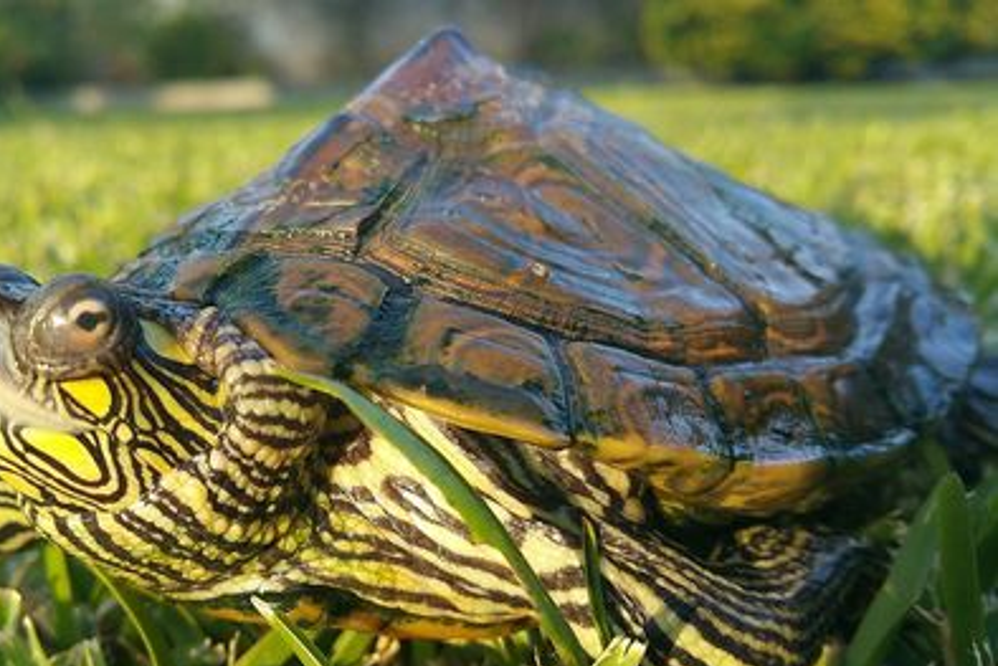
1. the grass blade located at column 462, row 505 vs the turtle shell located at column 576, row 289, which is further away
the turtle shell
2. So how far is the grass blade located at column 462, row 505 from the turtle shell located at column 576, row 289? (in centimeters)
about 4.5cm
